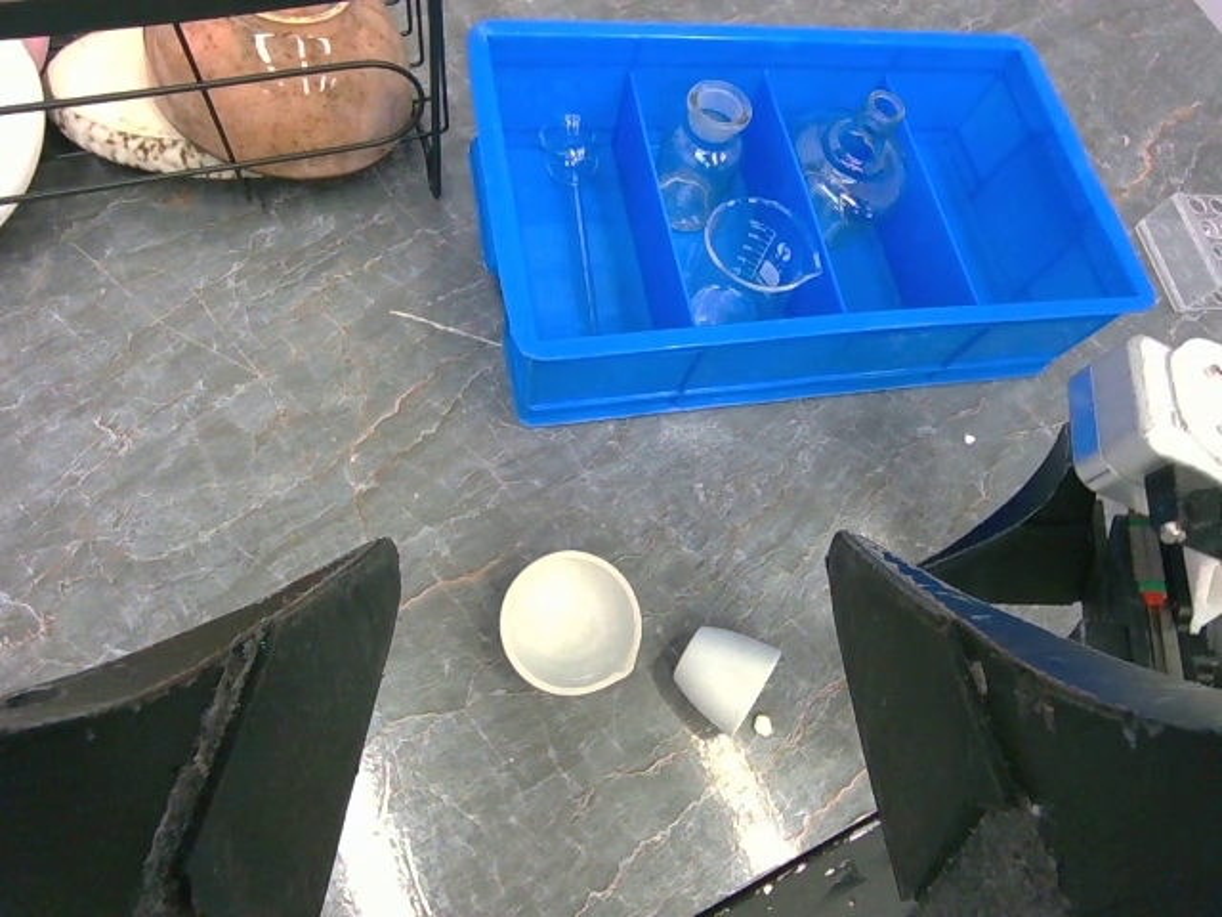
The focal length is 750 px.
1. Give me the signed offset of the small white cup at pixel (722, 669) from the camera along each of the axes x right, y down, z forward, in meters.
(0.045, 0.092, 0.332)
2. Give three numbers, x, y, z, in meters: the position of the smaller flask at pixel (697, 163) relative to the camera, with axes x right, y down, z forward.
(0.042, -0.164, 0.410)
